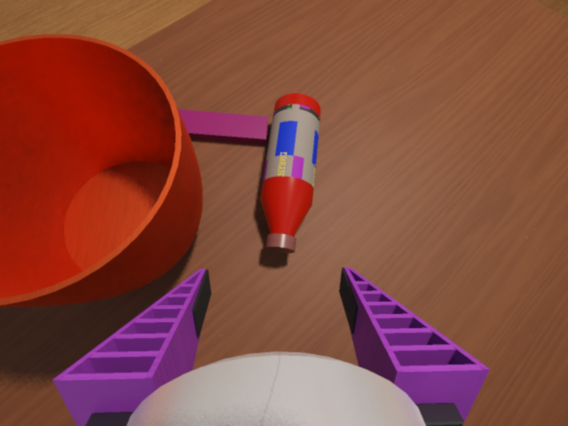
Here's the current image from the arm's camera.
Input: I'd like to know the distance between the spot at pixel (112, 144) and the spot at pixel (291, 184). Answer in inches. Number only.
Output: 8
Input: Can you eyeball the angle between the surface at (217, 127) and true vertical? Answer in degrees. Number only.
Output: 90
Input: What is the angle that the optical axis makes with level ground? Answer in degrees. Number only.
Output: 71
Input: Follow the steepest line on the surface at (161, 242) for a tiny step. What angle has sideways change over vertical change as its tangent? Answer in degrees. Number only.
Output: 1
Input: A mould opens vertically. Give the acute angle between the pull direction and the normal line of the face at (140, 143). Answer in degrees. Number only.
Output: 74
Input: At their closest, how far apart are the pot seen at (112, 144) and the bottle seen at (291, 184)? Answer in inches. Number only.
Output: 2
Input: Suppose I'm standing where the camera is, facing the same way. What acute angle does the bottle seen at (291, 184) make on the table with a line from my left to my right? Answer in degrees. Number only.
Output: 83
